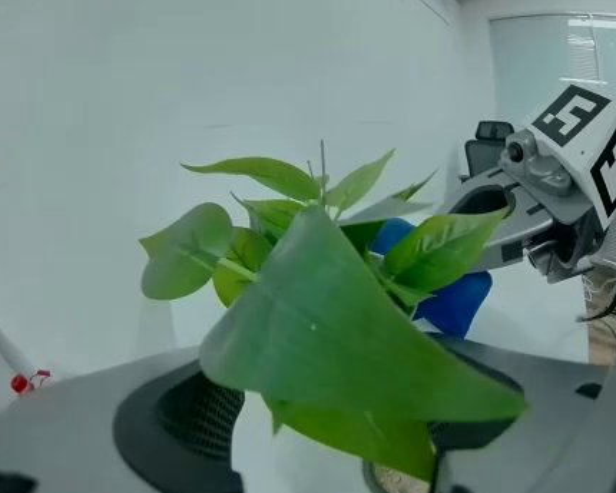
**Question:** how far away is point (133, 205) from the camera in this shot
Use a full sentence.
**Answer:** The scene depth at point (133, 205) is 60.7 cm.

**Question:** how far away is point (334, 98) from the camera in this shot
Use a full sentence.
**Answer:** The scene depth at point (334, 98) is 88.3 cm.

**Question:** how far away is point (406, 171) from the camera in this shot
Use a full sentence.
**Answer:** The scene depth at point (406, 171) is 134.1 cm.

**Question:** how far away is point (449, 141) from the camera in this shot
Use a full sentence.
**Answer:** The scene depth at point (449, 141) is 155.9 cm.

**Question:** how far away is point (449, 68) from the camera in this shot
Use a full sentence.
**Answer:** The scene depth at point (449, 68) is 133.0 cm.

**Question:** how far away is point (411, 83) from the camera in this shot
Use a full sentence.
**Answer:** The scene depth at point (411, 83) is 113.2 cm.

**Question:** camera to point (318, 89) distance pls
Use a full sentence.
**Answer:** The distance between the camera and point (318, 89) comes out to 82.8 cm.

